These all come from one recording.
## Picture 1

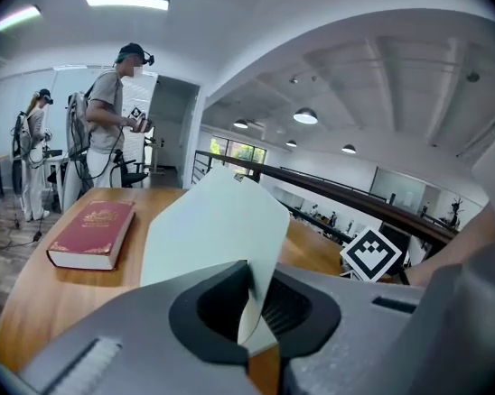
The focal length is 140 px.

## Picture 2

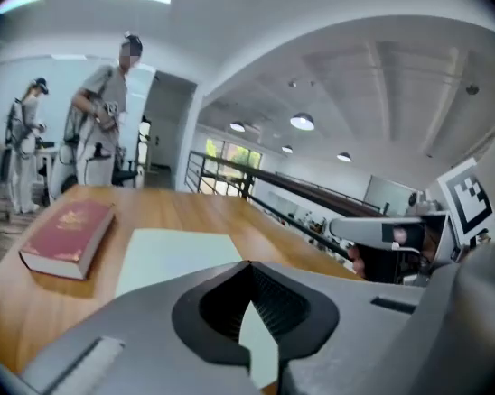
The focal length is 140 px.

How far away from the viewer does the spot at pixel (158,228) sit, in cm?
approx. 40 cm
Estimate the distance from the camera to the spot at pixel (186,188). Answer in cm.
approx. 303 cm
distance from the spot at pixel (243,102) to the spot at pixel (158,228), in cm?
approx. 561 cm
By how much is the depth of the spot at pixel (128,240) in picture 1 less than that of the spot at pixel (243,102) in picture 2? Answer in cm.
429 cm
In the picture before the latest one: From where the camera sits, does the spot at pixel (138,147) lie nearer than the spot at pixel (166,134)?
yes
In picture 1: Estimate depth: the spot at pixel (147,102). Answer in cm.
approx. 184 cm
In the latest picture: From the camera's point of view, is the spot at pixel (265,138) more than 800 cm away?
no
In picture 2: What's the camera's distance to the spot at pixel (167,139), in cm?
approx. 462 cm
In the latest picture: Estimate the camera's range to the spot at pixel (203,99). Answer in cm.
approx. 243 cm
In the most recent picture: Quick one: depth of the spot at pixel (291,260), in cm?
approx. 43 cm
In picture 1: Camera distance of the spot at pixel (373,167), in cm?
approx. 428 cm
